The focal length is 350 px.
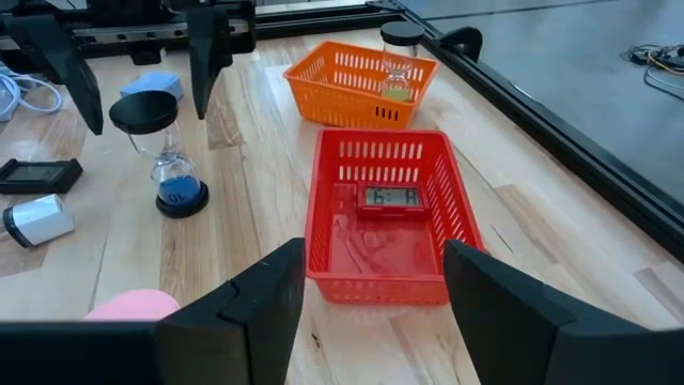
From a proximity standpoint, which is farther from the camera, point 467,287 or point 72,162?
point 72,162

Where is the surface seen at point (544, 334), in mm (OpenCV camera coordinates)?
(35, 25, 61)

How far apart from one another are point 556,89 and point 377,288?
2703mm

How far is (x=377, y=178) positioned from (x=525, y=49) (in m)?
3.148

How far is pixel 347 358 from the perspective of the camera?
0.224 metres

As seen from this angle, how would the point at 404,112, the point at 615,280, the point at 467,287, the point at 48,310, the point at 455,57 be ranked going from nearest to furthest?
the point at 467,287 < the point at 48,310 < the point at 615,280 < the point at 404,112 < the point at 455,57

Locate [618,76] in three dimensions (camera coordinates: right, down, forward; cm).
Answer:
(201.3, -86.3, 251.1)

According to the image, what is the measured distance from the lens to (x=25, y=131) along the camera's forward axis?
1.293 ft

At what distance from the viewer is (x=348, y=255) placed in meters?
0.281

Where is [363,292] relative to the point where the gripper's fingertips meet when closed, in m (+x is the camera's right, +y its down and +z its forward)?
(0.003, 0.046, 0.120)

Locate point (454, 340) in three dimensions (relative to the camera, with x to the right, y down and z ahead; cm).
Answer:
(7.6, 9.9, 23.3)

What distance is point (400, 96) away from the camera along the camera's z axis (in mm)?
404

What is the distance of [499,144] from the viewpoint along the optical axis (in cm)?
39.3

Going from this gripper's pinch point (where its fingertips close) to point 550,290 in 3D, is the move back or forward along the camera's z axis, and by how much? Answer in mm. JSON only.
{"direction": "back", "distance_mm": 38}

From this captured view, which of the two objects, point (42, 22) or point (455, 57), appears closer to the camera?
point (42, 22)

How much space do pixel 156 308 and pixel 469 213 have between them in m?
0.193

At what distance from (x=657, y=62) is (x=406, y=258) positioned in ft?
11.470

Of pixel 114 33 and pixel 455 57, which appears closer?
pixel 114 33

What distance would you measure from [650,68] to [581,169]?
3.224m

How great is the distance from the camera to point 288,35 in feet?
1.992

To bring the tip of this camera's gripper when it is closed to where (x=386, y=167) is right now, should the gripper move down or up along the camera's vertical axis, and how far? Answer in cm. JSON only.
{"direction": "up", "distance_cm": 4.4}

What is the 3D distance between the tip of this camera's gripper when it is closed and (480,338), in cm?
3.8

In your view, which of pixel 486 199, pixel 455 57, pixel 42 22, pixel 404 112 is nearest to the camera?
pixel 42 22

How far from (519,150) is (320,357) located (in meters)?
0.310

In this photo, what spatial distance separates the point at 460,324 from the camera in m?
0.093

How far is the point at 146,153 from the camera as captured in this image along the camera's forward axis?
0.867 feet

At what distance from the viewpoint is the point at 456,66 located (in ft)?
1.696
